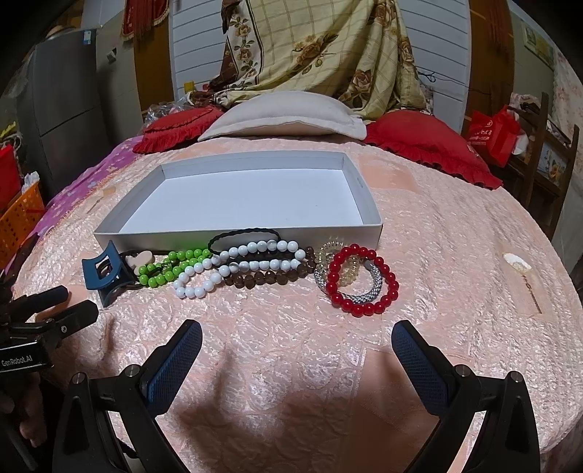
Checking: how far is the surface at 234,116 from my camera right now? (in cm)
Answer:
48.9 centimetres
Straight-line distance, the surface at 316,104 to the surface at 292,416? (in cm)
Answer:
57.9 centimetres
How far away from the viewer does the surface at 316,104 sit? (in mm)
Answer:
449 millimetres
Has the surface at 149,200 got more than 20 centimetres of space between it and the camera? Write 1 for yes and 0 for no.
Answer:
1
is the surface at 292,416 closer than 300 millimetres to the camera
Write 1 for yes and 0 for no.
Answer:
1
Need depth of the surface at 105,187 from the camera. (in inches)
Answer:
15.3 inches
